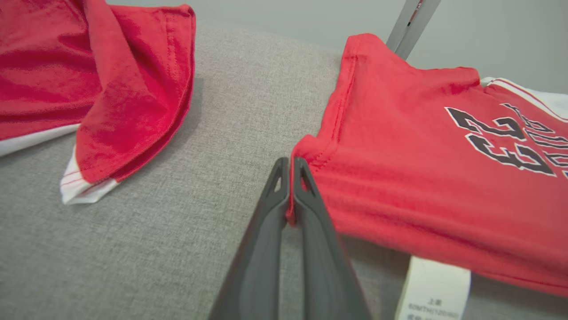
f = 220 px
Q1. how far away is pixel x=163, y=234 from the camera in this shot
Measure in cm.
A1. About 11.1 cm.

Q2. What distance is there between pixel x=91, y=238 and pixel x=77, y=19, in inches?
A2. ~5.7 in

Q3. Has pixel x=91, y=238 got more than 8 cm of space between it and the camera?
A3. Yes.

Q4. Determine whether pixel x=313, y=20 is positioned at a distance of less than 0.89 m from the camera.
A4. Yes.

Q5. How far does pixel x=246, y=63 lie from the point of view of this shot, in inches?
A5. About 9.2 in from the camera.

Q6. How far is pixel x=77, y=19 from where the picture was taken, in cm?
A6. Roughly 13.8 cm from the viewpoint.

